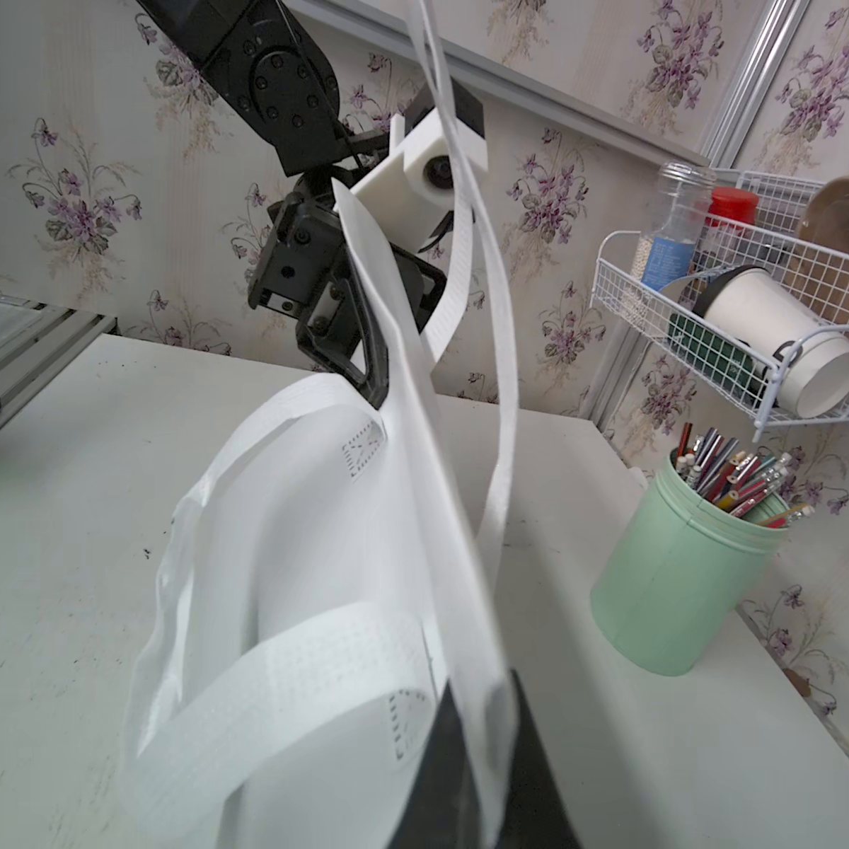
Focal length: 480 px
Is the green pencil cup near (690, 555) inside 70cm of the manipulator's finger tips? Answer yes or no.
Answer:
yes
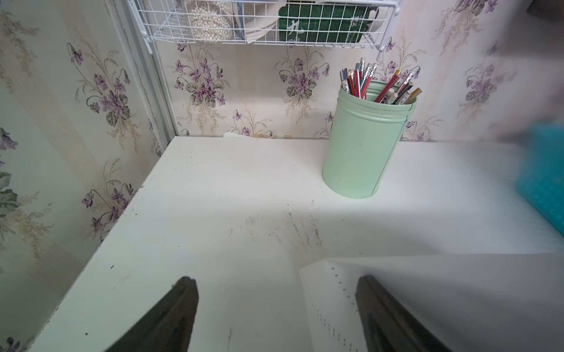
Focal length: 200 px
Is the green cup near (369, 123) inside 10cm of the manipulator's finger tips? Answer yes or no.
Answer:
no
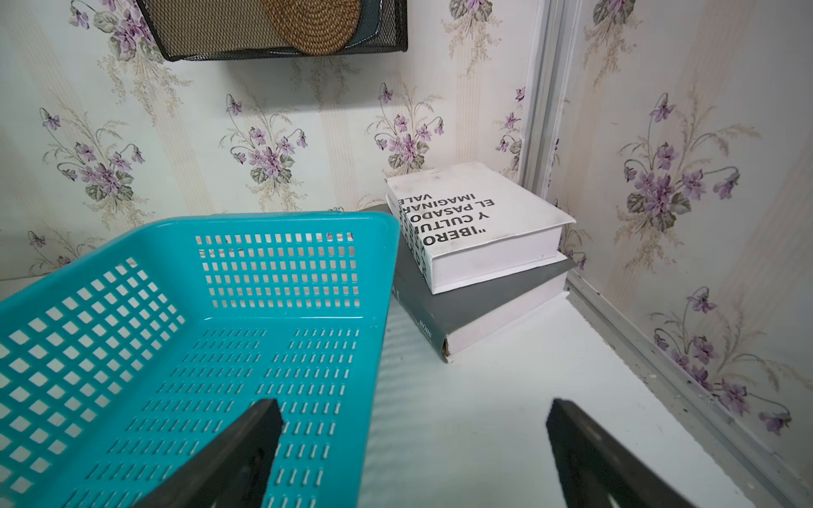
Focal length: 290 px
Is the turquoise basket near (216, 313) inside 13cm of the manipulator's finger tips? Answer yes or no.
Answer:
no
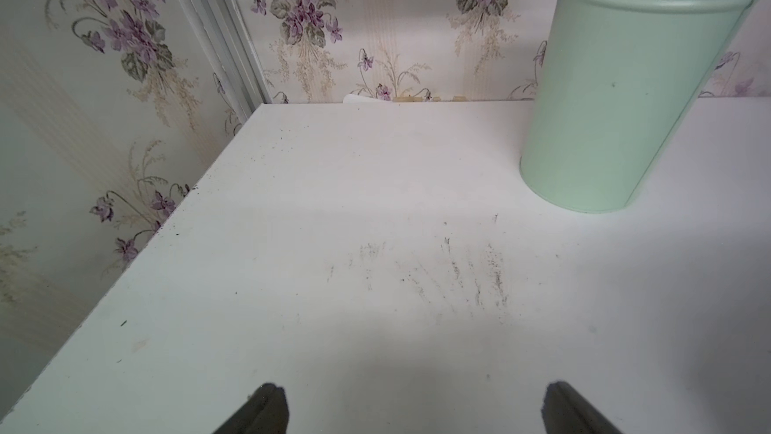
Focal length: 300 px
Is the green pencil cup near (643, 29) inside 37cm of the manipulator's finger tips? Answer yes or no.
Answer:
yes
